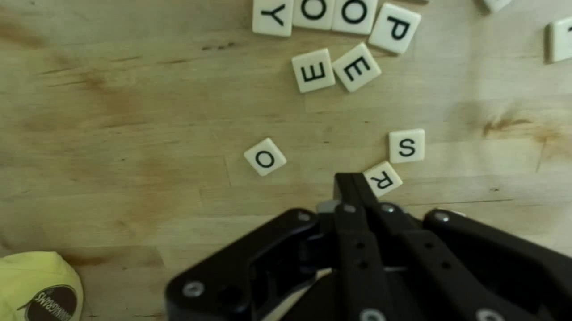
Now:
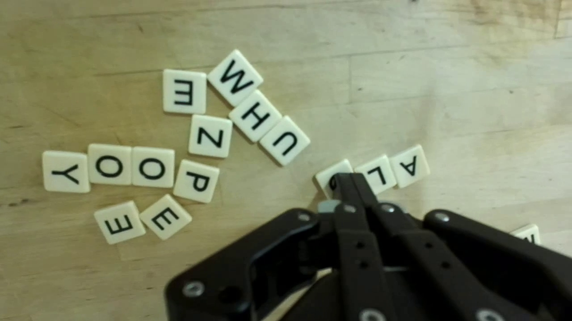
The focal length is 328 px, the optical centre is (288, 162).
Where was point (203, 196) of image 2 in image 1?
[399, 46]
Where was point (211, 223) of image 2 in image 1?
[397, 78]
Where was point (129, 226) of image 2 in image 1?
[322, 75]
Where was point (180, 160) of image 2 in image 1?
[382, 3]
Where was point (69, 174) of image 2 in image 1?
[275, 14]
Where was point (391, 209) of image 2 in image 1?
on the gripper
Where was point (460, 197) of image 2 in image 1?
out of view
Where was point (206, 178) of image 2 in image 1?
[406, 24]
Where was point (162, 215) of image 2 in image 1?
[355, 64]
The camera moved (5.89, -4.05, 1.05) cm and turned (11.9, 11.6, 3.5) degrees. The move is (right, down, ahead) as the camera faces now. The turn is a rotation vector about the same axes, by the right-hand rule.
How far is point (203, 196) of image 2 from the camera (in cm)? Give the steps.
Match in image 1: (399, 46)
Lens distortion: small
Without the rotation = (399, 46) rotated by (-11.9, -11.6, -3.5) degrees = (321, 118)
Disparity in x = 321 - 203 = 118 px
Pixels from centre = 321 - 288 = 33 px
Depth = (focal length · move right - pixels from centre · move ahead) / disparity = (328 · 5.89 - 33 · 1.05) / 118 = (1931.92 - 34.65) / 118 = 1897.27 / 118 = 16.1 cm
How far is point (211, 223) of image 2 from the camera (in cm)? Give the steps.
Match in image 1: (397, 78)
Lens distortion: small
Without the rotation = (397, 78) rotated by (-11.9, -11.6, -3.5) degrees = (322, 146)
Disparity in x = 322 - 211 = 111 px
Pixels from centre = 322 - 288 = 34 px
Depth = (focal length · move right - pixels from centre · move ahead) / disparity = (328 · 5.89 - 34 · 1.05) / 111 = (1931.92 - 35.7) / 111 = 1896.22 / 111 = 17.1 cm
